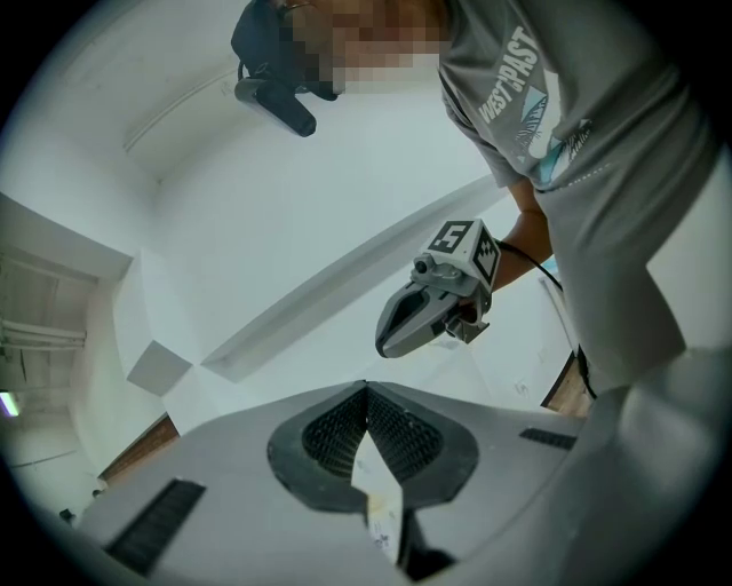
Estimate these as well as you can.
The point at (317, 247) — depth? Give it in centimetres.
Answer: It's 63.7 cm away.
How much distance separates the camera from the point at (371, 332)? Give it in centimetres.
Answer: Roughly 75.2 cm.
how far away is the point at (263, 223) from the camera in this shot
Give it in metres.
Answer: Around 0.653 m.
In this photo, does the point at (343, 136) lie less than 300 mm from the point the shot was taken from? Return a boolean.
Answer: false
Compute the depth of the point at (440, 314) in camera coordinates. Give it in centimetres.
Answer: That's 18.3 cm.
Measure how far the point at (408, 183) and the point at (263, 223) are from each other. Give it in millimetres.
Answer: Roughly 668 mm in a straight line.
